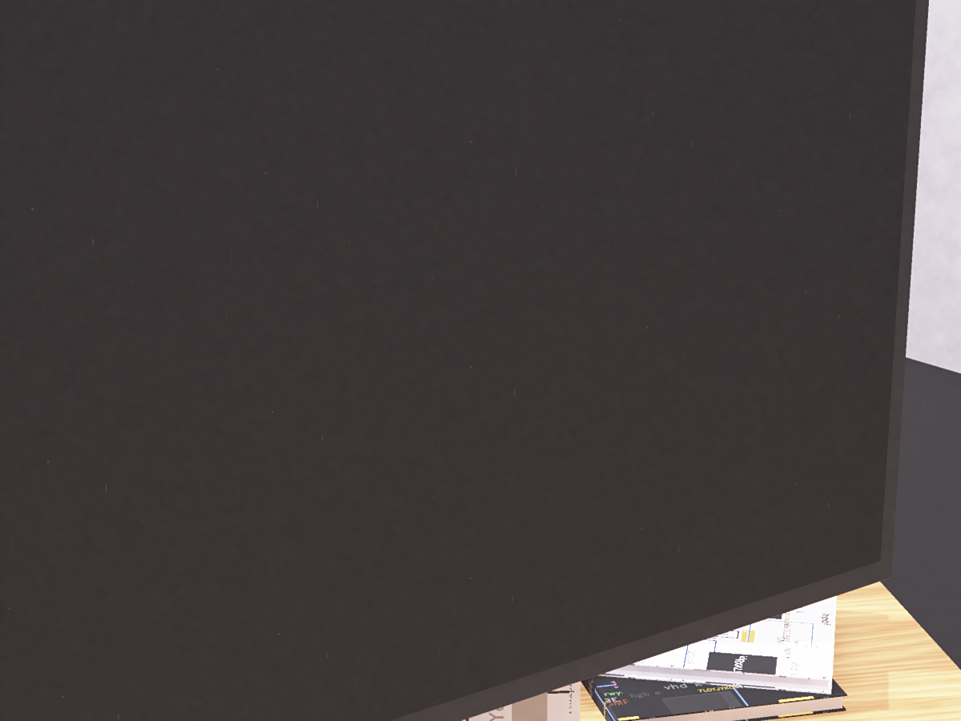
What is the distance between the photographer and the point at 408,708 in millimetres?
921

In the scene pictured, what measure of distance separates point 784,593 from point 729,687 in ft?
0.741

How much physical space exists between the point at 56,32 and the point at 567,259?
25.0cm

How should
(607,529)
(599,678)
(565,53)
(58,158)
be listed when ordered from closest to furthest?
(58,158), (565,53), (607,529), (599,678)

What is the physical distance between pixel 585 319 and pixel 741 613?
0.614ft

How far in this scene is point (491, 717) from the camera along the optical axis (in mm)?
1142

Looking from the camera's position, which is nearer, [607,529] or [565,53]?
[565,53]

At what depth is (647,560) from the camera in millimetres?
982

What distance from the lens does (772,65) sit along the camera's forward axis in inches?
37.38

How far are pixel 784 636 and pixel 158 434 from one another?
1.911 ft

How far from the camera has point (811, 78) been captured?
0.965 m

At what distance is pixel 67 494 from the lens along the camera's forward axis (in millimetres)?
798

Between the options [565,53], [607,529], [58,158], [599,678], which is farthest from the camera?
[599,678]

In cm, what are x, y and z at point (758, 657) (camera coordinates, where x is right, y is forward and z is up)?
(16.0, 127.0, -17.1)

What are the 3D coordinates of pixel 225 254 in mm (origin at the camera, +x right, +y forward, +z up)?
(-94, 812, 39)

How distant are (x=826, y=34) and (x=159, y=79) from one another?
0.326 meters

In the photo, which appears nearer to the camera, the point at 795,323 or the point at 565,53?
the point at 565,53

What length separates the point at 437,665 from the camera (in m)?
0.924

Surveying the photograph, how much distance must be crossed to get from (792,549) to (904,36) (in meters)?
0.242

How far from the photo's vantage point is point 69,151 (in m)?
0.764

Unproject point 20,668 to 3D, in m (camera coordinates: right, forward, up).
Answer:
(-0.168, 0.805, -0.112)

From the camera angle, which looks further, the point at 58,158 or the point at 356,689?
the point at 356,689

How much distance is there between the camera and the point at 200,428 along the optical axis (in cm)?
82.5
